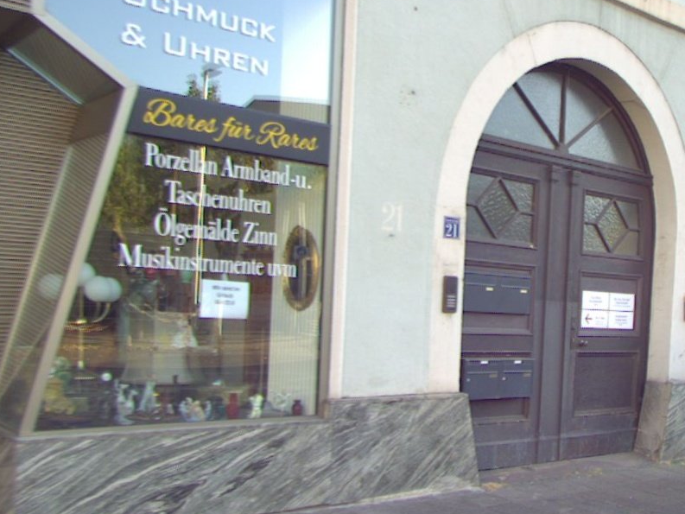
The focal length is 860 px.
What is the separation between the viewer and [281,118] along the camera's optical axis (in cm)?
527

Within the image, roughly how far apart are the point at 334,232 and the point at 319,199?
0.33m

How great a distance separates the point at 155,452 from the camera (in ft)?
15.5

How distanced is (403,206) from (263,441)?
1.79 metres

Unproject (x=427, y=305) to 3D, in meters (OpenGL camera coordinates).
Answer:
(0.60, -0.33, -5.95)

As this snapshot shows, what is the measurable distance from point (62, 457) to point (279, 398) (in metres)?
1.41

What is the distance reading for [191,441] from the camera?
4.88m

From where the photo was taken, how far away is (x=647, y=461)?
716 centimetres

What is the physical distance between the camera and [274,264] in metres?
5.18

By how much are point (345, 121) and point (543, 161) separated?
2123mm

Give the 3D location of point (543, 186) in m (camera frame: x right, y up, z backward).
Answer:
(1.66, 0.56, -6.96)

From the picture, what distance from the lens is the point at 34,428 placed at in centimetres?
479

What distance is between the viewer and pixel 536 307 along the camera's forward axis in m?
6.89

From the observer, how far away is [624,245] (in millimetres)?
8268

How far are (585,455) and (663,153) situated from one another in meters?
2.75

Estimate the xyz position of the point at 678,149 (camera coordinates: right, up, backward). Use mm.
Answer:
(3062, 949, -7589)

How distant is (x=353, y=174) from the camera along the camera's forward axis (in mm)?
5590

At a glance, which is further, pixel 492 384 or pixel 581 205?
pixel 581 205

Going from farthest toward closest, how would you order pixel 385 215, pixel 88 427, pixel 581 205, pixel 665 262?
pixel 581 205 > pixel 665 262 > pixel 385 215 > pixel 88 427

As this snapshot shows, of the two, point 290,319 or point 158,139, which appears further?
point 290,319

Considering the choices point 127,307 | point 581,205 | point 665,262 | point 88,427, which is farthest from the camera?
point 581,205

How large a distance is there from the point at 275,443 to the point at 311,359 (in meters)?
0.71

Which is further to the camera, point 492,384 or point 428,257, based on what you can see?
point 492,384
